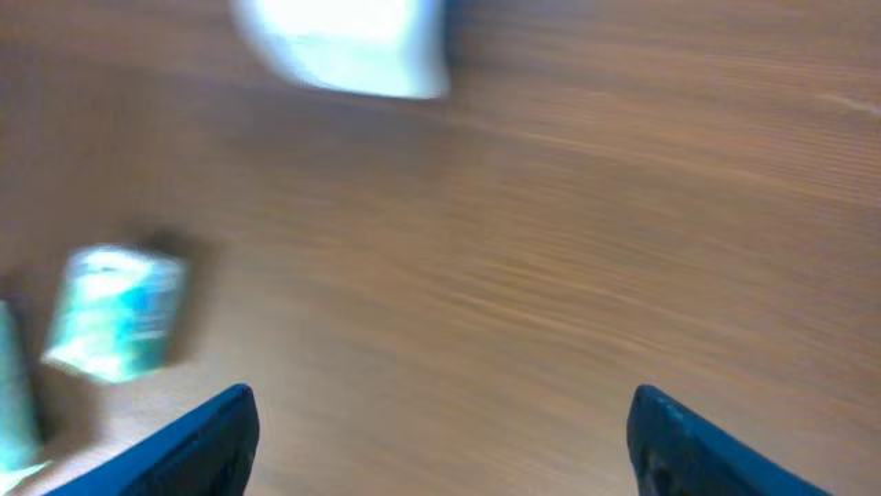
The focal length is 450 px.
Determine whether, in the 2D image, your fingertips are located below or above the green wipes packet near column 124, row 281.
below
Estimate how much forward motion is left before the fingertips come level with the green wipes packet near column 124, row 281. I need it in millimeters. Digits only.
158
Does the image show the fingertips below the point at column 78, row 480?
no
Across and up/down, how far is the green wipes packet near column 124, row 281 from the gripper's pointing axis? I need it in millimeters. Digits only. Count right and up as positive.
(-187, -58)
